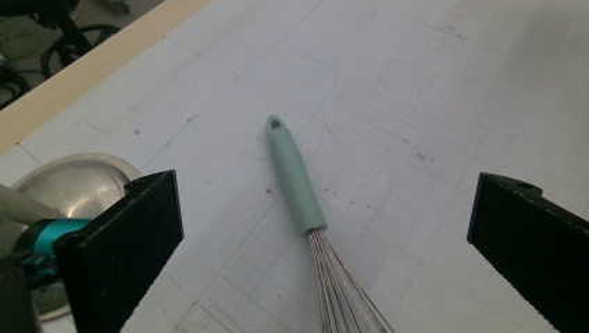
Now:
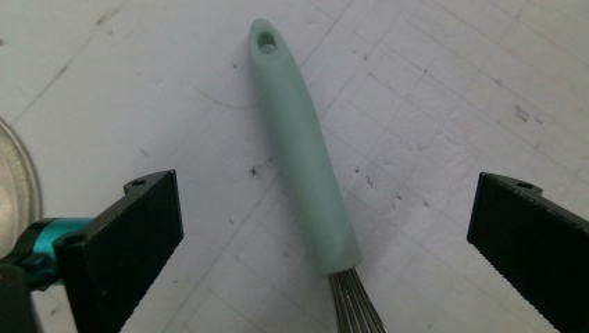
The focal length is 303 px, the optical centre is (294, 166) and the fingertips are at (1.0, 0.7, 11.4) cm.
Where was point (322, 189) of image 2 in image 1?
[304, 190]
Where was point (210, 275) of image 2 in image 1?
[241, 248]
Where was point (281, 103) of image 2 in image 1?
[282, 151]
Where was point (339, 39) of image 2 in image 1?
[315, 123]
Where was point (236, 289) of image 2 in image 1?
[257, 255]
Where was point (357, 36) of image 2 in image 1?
[325, 122]
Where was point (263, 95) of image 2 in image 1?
[273, 148]
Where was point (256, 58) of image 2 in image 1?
[270, 132]
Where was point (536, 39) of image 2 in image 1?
[425, 119]
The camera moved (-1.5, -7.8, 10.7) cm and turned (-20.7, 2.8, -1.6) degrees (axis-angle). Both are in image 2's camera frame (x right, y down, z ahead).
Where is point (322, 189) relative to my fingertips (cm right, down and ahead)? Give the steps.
In image 1: (304, 190)
Lens distortion: small
Without the rotation = (304, 190) rotated by (20.7, -2.8, 1.6) degrees = (290, 78)
Parallax in y = 78 - 189 = -111 px
Pixels from centre = 78 - 166 = -88 px
Depth = (focal length * move down - pixels from centre * move ahead) / parallax = (303 * (-7.8) - (-88) * 10.7) / (-111) = (-2363.4 - (-941.6)) / (-111) = -1421.8 / (-111) = 12.8 cm
Right of the camera = (x - centre x) * depth / focal length = (322 - 294) * 12.8 / 303 = 1.2 cm
Down from the camera = (y - centre y) * depth / focal length = (189 - 166) * 12.8 / 303 = 1.0 cm
Offset = (right, down, depth) - fingertips = (1.2, 1.0, 12.8) - (1.0, 0.7, 11.4) = (0.2, 0.3, 1.4) cm
Between the fingers? maybe
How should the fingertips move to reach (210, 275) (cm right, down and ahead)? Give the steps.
In image 1: (241, 248)
Lens distortion: small
Without the rotation = (241, 248) rotated by (20.7, -2.8, 1.6) degrees = (227, 135)
Parallax in y = 135 - 275 = -140 px
Pixels from centre = 135 - 166 = -31 px
Depth = (focal length * move down - pixels from centre * move ahead) / parallax = (303 * (-7.8) - (-31) * 10.7) / (-140) = (-2363.4 - (-331.7)) / (-140) = -2031.7 / (-140) = 14.5 cm
Right of the camera = (x - centre x) * depth / focal length = (210 - 294) * 14.5 / 303 = -4.0 cm
Down from the camera = (y - centre y) * depth / focal length = (275 - 166) * 14.5 / 303 = 5.2 cm
Offset = (right, down, depth) - fingertips = (-4.0, 5.2, 14.5) - (1.0, 0.7, 11.4) = (-5.0, 4.5, 3.1) cm
Between the fingers? no
